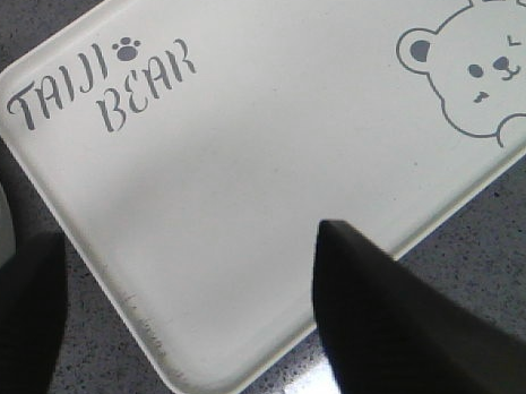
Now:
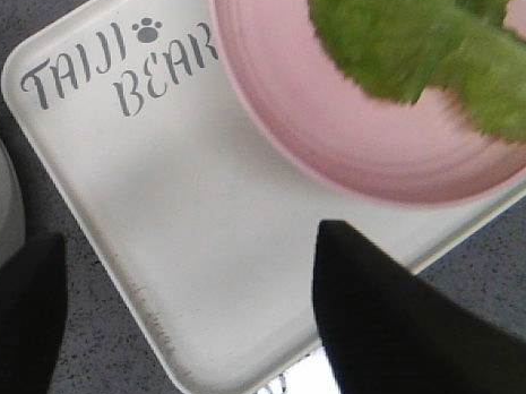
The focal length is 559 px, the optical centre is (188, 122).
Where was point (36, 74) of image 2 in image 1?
[22, 97]
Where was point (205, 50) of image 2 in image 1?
[182, 65]
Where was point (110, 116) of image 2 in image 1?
[94, 132]
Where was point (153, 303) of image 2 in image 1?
[143, 310]
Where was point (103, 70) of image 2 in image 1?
[86, 90]
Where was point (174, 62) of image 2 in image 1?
[154, 78]
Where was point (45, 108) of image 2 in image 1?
[32, 128]
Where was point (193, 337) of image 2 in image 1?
[184, 341]
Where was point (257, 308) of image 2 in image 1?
[243, 308]
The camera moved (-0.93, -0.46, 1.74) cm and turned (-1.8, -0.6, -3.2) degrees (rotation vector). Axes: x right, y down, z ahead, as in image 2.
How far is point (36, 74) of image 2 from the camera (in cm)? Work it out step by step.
In image 1: (22, 97)
Lens distortion: small
Corrected for the turn = (22, 97) rotated by (1.8, 0.6, 3.2) degrees = (30, 70)
Shift in x = 30 - 36 = -6 px, too small to triangulate
Depth ≈ 39.2 cm
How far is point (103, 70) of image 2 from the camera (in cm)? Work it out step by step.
In image 1: (86, 90)
Lens distortion: small
Corrected for the turn = (86, 90) rotated by (1.8, 0.6, 3.2) degrees = (94, 67)
Shift in x = 94 - 103 = -9 px, too small to triangulate
Depth ≈ 39.0 cm
